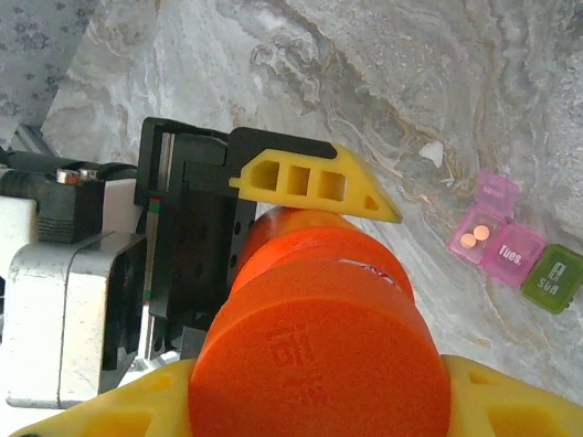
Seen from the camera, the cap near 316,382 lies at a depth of 7 cm.
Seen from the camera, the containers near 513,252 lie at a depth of 29 cm.
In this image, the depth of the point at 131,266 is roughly 13 cm.
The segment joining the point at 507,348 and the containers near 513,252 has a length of 7 cm.
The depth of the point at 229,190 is 16 cm.
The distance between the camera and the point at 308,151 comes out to 16 cm.
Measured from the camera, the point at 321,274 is 8 cm away.
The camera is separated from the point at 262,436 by 8 cm.
